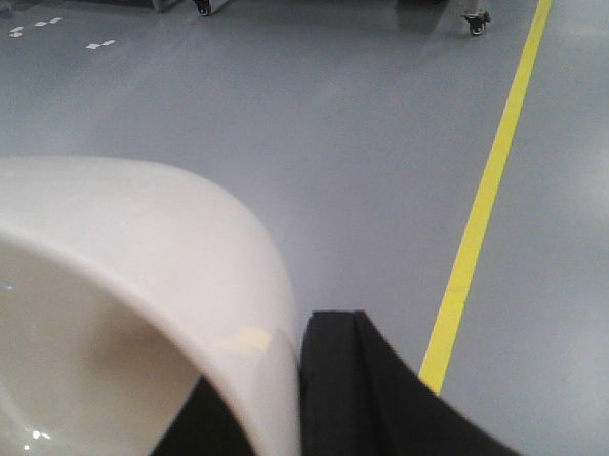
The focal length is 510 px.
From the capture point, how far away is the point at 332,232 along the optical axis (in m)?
1.484

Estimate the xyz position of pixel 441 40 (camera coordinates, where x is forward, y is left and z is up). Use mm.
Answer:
(2187, -591, 816)

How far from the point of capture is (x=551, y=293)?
1279mm

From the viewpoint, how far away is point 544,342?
1.191 m

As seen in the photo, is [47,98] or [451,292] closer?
[451,292]

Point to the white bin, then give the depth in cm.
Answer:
(122,290), 10.3 cm

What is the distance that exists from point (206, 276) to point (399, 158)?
1628 mm

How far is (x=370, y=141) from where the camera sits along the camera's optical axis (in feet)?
5.756

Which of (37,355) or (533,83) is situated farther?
(533,83)

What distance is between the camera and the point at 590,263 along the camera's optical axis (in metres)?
1.327

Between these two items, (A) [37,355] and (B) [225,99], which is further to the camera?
(B) [225,99]

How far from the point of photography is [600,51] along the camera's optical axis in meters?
2.006

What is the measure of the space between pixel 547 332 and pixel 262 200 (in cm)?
86.9

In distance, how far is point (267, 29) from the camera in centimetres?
244.2

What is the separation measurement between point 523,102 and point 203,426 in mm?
1972

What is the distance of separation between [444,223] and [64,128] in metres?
1.525

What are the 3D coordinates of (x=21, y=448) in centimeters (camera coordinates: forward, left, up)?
(16.3, 9.1, -7.1)

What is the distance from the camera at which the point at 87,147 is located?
74.94 inches
